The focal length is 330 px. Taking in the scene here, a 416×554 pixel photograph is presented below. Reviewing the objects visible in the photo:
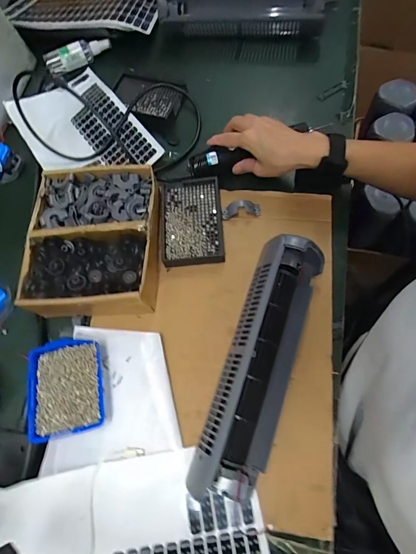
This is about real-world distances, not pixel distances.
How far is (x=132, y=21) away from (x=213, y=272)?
1.754 feet

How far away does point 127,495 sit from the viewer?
379 mm

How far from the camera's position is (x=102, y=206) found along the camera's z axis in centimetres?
48.8

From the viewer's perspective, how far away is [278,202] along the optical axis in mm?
507

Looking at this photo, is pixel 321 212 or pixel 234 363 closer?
pixel 234 363

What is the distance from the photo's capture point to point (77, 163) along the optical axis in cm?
58.0

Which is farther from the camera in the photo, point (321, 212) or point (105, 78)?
point (105, 78)

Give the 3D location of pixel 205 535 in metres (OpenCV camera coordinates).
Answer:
(-0.003, 0.281, 0.362)

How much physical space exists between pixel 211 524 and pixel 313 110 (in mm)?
622

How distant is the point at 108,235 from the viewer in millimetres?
448

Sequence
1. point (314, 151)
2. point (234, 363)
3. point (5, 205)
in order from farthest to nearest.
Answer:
point (5, 205), point (314, 151), point (234, 363)

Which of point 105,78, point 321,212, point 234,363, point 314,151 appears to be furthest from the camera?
point 105,78

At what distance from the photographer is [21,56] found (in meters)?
0.641

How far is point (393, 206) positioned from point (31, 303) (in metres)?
0.583

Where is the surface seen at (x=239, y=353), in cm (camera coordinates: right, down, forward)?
(3.5, 8.5, 36.9)

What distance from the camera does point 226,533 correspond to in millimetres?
362

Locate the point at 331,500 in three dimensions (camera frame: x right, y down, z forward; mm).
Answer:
(134, 242, 361)

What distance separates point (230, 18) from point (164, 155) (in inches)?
11.94

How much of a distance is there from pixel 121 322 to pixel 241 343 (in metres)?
0.180

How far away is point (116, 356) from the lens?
1.455 feet

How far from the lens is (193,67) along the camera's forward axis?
618mm

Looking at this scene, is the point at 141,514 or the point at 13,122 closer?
the point at 141,514

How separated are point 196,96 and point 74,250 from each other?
15.55 inches
